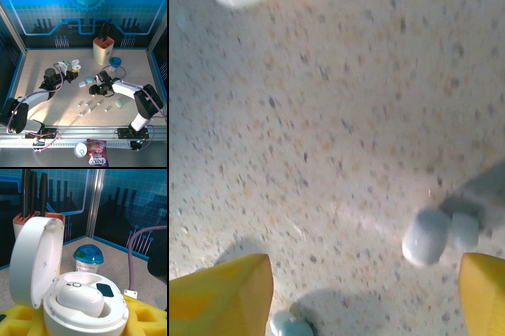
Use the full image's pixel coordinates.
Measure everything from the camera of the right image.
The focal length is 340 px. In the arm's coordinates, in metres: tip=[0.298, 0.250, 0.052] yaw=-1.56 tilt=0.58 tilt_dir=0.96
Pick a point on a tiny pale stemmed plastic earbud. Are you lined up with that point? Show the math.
Tiny pale stemmed plastic earbud: pixel (433, 235)
Where the gripper would land: (408, 229)
Offset right in the picture: about 0.009 m
Offset up in the picture: about -0.001 m
Picture right, in the arm's axes = (cos(yaw), sin(yaw)) = (cos(-1.56), sin(-1.56)) = (0.011, -1.000)
Picture up, in the arm's axes = (-sin(yaw), cos(yaw)) = (1.000, 0.011)
Move = offset right * picture right + offset up * picture up = 0.009 * (0.011, -1.000) + (-0.001) * (1.000, 0.011) = (-0.001, -0.009) m
New position = tip + move = (0.298, 0.250) + (-0.001, -0.009) = (0.297, 0.241) m
Distance to move = sqrt((-0.001)^2 + (-0.009)^2) = 0.009 m
Lined up (within 0.02 m)? 0.009 < 0.02, so yes
